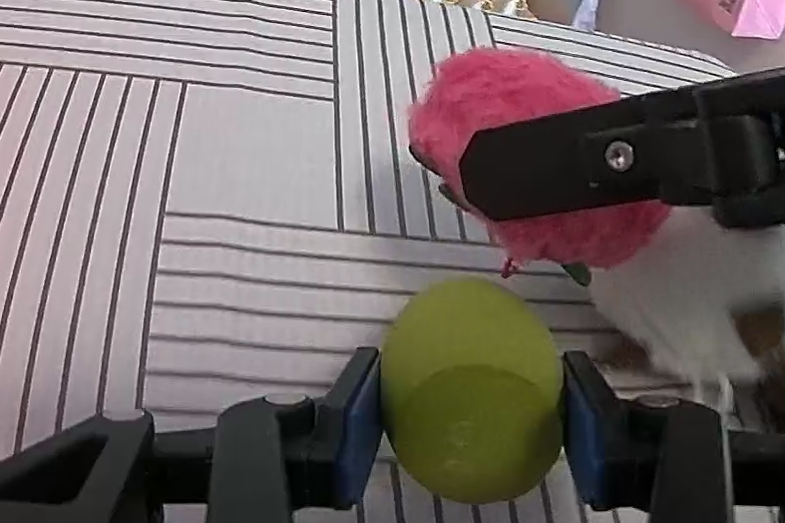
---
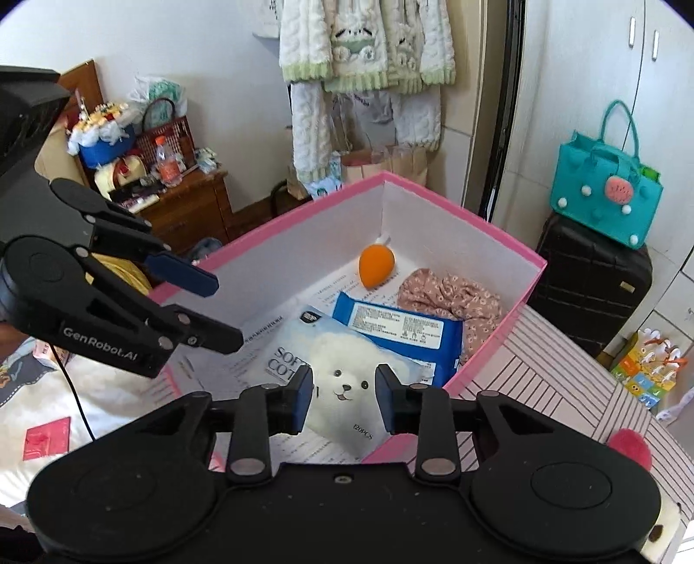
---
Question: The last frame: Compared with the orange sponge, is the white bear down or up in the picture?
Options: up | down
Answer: down

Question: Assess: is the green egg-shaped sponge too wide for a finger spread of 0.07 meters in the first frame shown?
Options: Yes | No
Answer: No

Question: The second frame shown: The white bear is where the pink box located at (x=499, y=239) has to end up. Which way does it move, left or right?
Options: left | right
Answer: left

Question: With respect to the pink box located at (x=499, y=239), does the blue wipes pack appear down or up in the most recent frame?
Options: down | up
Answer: down

